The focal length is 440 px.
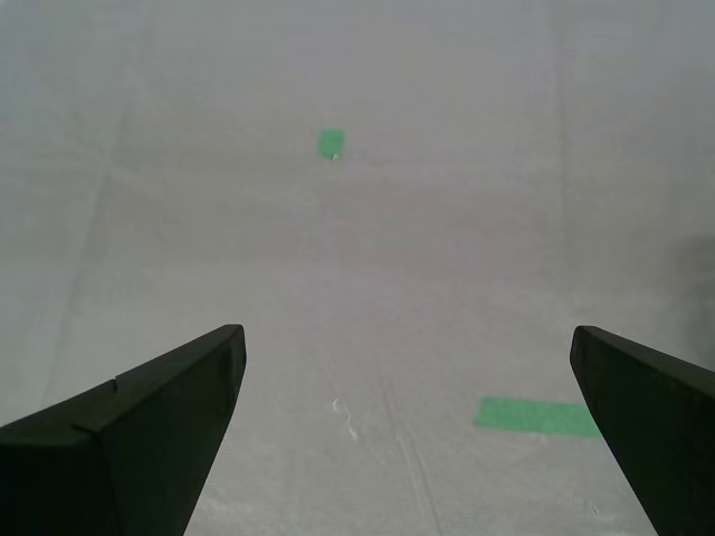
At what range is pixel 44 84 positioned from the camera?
36.0 cm

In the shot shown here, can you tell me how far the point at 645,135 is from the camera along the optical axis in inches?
12.74

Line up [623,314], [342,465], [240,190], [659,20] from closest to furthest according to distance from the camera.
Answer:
[342,465] → [623,314] → [240,190] → [659,20]

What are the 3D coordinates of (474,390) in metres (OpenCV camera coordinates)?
(0.067, 0.074, 0.275)

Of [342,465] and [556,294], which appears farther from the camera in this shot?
[556,294]

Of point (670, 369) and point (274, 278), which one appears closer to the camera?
point (670, 369)

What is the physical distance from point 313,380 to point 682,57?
14.84 inches

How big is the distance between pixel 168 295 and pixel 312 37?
0.240m

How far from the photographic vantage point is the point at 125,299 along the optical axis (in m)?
0.300

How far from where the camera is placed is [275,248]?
0.307 meters

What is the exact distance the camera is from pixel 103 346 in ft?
0.955

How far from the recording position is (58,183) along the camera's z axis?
330 millimetres

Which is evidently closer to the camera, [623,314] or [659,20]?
[623,314]

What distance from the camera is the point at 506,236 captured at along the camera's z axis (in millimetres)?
304

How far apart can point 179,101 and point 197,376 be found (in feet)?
1.092

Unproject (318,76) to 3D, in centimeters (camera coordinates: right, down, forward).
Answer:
(-3.9, -15.8, 35.1)

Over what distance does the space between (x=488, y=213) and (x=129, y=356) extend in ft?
0.866

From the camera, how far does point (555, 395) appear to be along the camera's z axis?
0.272m

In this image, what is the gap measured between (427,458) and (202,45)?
0.366 meters

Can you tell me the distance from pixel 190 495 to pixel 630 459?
85 millimetres

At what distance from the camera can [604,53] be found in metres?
0.347

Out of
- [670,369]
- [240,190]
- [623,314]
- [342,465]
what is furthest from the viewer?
[240,190]

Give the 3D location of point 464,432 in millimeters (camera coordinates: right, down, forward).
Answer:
(60, 98, 268)
